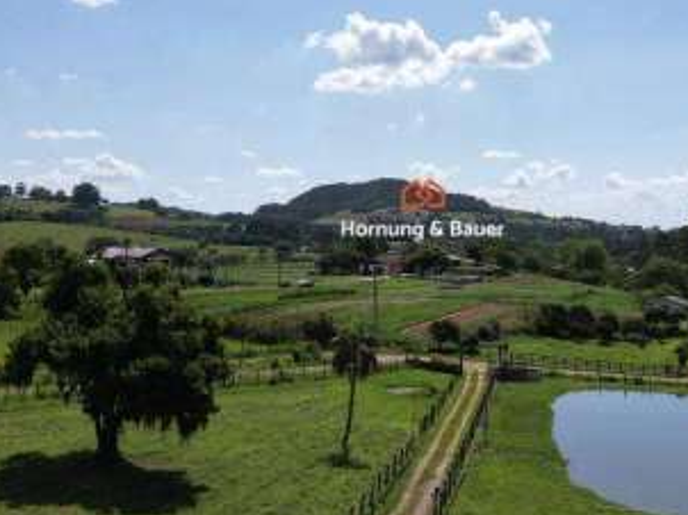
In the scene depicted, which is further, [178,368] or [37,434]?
[37,434]

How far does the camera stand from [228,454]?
1980 inches

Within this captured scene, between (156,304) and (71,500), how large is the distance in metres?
10.0

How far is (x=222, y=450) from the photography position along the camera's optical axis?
169 feet

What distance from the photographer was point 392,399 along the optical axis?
7138cm

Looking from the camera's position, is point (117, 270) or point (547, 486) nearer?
point (547, 486)

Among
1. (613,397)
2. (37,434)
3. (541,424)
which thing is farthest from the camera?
(613,397)

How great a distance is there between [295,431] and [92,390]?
50.1 feet

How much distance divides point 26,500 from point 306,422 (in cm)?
2203

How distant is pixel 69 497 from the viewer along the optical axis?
4112 cm

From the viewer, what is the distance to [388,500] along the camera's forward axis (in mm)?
43282

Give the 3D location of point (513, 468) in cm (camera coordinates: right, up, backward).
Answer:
(978, -1210, -5187)

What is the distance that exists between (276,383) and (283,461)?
27654 mm

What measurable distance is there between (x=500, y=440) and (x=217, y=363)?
21.2 metres

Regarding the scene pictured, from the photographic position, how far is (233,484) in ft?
146

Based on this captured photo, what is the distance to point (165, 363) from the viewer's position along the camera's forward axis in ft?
145

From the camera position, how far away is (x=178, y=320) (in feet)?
154

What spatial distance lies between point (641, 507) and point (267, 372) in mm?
41010

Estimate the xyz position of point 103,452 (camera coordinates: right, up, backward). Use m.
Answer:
(-11.71, -9.60, -46.48)

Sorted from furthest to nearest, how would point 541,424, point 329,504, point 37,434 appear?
point 541,424
point 37,434
point 329,504

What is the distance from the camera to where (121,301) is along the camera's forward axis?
1876 inches

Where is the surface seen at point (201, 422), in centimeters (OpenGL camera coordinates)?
(-686, -810, -4569)
